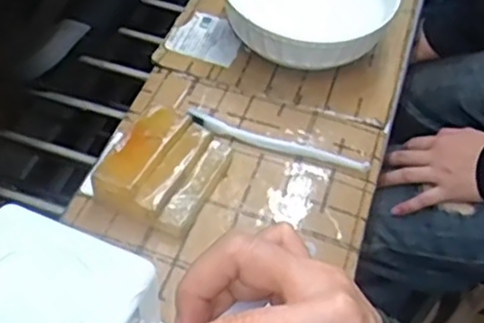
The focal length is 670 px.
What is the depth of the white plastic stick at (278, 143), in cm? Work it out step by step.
Opposite edges: (189, 116), (368, 172)
Real size ≈ 16.5 cm
Size in pixels = √((368 - 189)² + (172 - 116)²) = 188 px
Distance = focal length · real size / size in pixels = 670 · 16.5 / 188 = 58.8 cm
